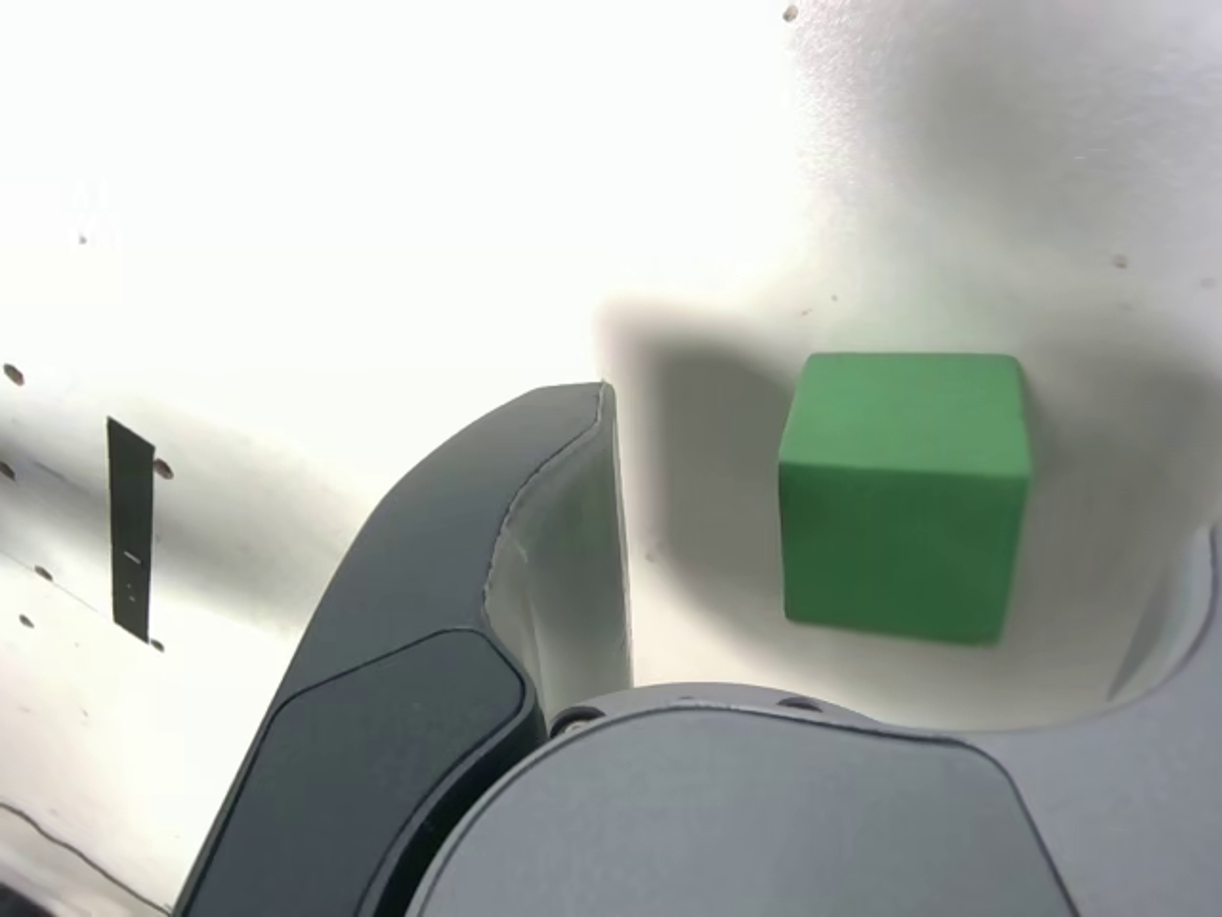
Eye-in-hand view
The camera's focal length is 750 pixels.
For the narrow black strip located at (128, 449), the stationary target, which direction must the cube located at (905, 453) be moved horizontally in the image?

left

Is the cube located at (905, 453) narrow enough to fit between the fingers when they open to 2 centimeters?

nope

To get to the narrow black strip located at (128, 449), which way along the depth axis does the cube located at (905, 453) move, closer to the camera or farther from it?

farther

